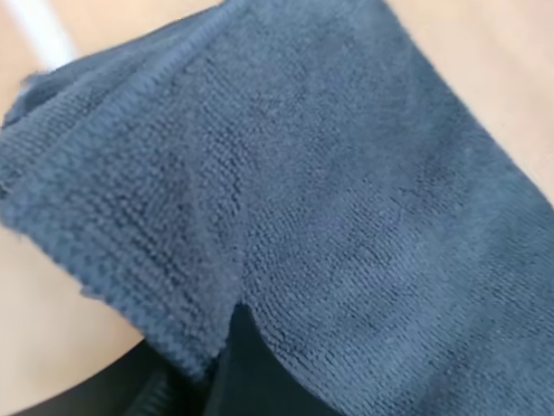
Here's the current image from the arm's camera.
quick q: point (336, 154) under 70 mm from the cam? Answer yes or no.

no

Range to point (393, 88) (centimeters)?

18.5

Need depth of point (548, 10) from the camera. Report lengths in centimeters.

24.1

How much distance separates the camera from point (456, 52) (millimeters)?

222

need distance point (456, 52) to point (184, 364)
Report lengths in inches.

8.0

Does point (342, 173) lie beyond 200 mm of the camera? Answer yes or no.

no

